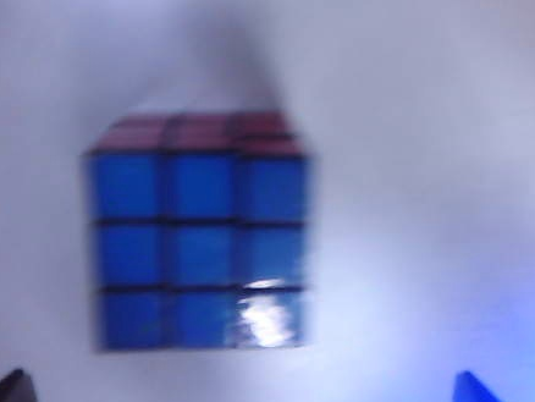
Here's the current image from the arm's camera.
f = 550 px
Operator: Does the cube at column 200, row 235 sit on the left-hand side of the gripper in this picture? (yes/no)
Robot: Yes.
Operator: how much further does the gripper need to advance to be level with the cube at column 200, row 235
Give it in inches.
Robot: 2.2
